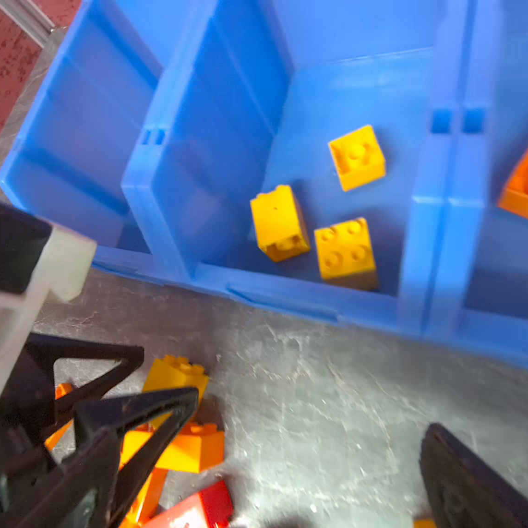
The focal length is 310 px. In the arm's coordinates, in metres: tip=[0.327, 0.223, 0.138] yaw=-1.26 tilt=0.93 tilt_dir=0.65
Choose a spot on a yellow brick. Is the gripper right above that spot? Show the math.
Yellow brick: pixel (195, 451)
Spot straight below the gripper: (341, 424)
Gap right in the picture: about -0.089 m
Gap up in the picture: about -0.015 m
Picture right, in the arm's axes = (cos(yaw), sin(yaw)) = (cos(-1.26), sin(-1.26)) = (0.306, -0.952)
Picture up, in the arm's axes = (-sin(yaw), cos(yaw)) = (0.952, 0.306)
Move = gap right * picture right + gap up * picture up = -0.089 * (0.306, -0.952) + (-0.015) * (0.952, 0.306) = (-0.042, 0.080) m
New position = tip + move = (0.327, 0.223) + (-0.042, 0.080) = (0.285, 0.303) m
Length of the move = sqrt((-0.042)^2 + 0.080^2) = 0.090 m
Lined up (within 0.02 m)? 0.090 >= 0.02, so no
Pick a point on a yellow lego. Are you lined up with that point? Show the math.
Yellow lego: pixel (278, 220)
Spot straight below the gripper: (341, 424)
Gap right in the picture: about -0.025 m
Gap up in the picture: about 0.126 m
Picture right, in the arm's axes = (cos(yaw), sin(yaw)) = (cos(-1.26), sin(-1.26)) = (0.306, -0.952)
Picture up, in the arm's axes = (-sin(yaw), cos(yaw)) = (0.952, 0.306)
Move = gap right * picture right + gap up * picture up = -0.025 * (0.306, -0.952) + 0.126 * (0.952, 0.306) = (0.112, 0.062) m
New position = tip + move = (0.327, 0.223) + (0.112, 0.062) = (0.439, 0.285) m
Length of the move = sqrt(0.112^2 + 0.062^2) = 0.128 m
Lined up (within 0.02 m)? 0.128 >= 0.02, so no
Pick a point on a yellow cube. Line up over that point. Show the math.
Yellow cube: pixel (346, 258)
Spot straight below the gripper: (341, 424)
Gap right in the picture: about 0.020 m
Gap up in the picture: about 0.087 m
Picture right, in the arm's axes = (cos(yaw), sin(yaw)) = (cos(-1.26), sin(-1.26)) = (0.306, -0.952)
Picture up, in the arm's axes = (-sin(yaw), cos(yaw)) = (0.952, 0.306)
Move = gap right * picture right + gap up * picture up = 0.020 * (0.306, -0.952) + 0.087 * (0.952, 0.306) = (0.089, 0.008) m
New position = tip + move = (0.327, 0.223) + (0.089, 0.008) = (0.416, 0.231) m
Length of the move = sqrt(0.089^2 + 0.008^2) = 0.089 m
Already lined up (within 0.02 m)? 0.089 >= 0.02, so no
